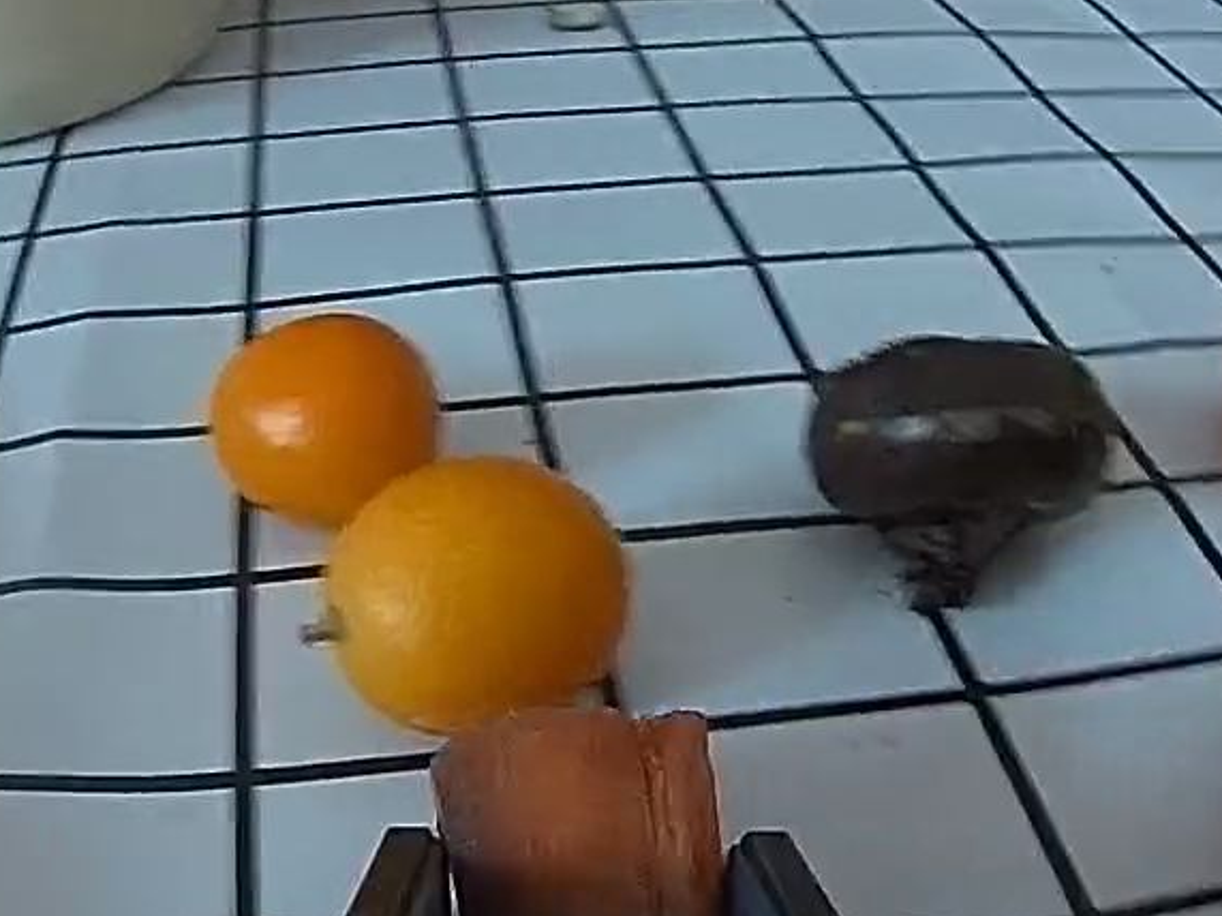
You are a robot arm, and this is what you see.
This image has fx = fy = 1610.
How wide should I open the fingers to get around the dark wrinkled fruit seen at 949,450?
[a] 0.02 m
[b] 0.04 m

[b]

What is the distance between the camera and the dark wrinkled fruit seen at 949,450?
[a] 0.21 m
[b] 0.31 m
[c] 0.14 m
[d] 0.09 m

[a]

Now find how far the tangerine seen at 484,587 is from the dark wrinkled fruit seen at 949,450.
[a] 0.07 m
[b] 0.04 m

[a]

